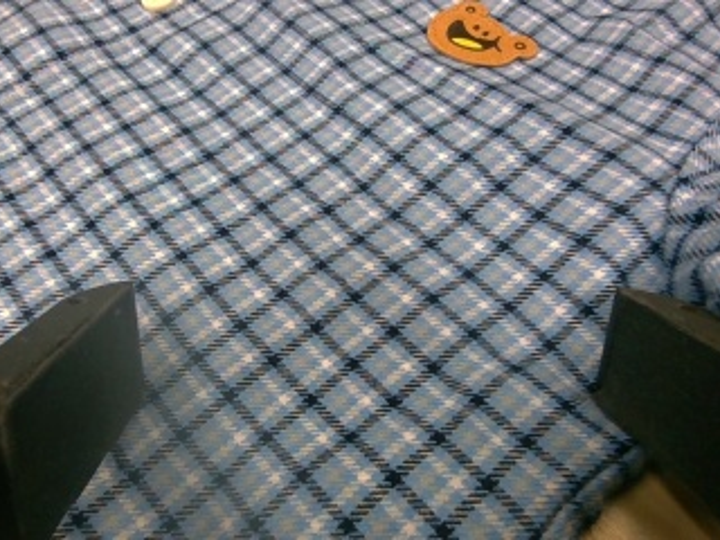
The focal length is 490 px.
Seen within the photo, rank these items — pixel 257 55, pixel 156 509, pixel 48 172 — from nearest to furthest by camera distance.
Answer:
pixel 156 509 < pixel 48 172 < pixel 257 55

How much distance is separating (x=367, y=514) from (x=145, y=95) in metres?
0.113

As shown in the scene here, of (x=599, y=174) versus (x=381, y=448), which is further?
(x=599, y=174)

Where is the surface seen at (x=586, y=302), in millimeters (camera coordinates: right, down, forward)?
(46, 7, 104)

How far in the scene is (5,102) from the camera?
4.75 inches

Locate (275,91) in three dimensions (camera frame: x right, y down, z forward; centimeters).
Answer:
(-2.2, -4.7, 12.8)

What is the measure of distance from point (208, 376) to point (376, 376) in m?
0.033

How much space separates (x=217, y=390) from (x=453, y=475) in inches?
1.78

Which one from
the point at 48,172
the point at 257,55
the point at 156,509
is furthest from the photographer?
the point at 257,55

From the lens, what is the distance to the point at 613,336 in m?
0.081

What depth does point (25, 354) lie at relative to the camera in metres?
0.058

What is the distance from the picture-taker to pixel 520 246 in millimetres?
110

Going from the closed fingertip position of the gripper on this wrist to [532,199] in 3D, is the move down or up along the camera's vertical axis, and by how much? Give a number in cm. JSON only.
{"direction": "up", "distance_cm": 2.2}

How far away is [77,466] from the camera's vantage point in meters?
0.063

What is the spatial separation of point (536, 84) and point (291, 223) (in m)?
0.078

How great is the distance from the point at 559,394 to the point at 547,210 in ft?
0.136

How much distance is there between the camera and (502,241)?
11.0 cm

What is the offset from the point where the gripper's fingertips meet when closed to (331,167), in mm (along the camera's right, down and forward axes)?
(-7, -31, 5)

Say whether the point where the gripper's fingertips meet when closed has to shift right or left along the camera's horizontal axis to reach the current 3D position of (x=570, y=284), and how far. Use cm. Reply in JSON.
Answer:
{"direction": "right", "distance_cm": 4.3}

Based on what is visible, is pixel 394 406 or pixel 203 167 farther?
pixel 203 167

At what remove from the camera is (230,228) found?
0.109m

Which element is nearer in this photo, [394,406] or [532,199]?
[394,406]

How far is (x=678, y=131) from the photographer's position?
0.409ft

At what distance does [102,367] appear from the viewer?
0.068m

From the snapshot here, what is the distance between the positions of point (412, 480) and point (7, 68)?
144 millimetres

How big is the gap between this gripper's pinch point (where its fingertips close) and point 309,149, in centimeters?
3.9

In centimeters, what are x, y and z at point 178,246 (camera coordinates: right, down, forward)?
(-4.0, -0.5, 10.5)
